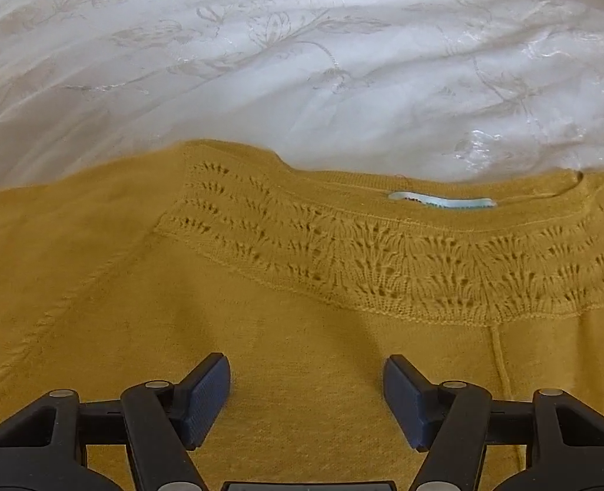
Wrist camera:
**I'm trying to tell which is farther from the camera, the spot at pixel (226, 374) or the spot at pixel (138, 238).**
The spot at pixel (138, 238) is farther.

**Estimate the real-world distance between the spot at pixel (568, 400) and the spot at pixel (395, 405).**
That's roughly 2.1 inches.

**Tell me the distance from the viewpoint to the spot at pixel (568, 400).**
Its depth is about 3.3 inches.

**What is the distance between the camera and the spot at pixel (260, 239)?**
The spot at pixel (260, 239) sits about 8.0 inches away.

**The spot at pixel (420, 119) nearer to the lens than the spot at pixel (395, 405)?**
No

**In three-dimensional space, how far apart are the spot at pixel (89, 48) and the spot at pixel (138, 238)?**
I'd say 9.7 inches.

